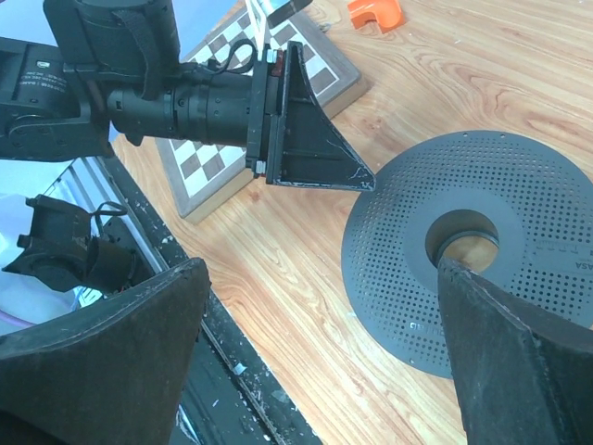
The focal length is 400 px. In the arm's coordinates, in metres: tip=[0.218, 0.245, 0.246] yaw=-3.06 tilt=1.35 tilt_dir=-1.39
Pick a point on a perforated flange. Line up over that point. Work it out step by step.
Perforated flange: pixel (484, 183)
Where the gripper would land: (420, 337)
Offset right in the image ≈ 0.062 m
Offset up in the image ≈ 0.113 m
Image right, in the arm's axes = (cos(yaw), sin(yaw)) = (cos(-3.06), sin(-3.06)) = (-0.997, -0.082)
Image up, in the arm's axes = (-sin(yaw), cos(yaw)) = (0.082, -0.997)
Move = offset right × image right + offset up × image up = 0.062 × (-0.997, -0.082) + 0.113 × (0.082, -0.997) = (-0.053, -0.118) m
Goal = tip + move = (0.218, 0.245) + (-0.053, -0.118) = (0.165, 0.127) m
Distance to move = √((-0.053)² + (-0.118)²) = 0.129 m
Lined up before moving (within 0.02 m)? 0.129 ≥ 0.02, so no
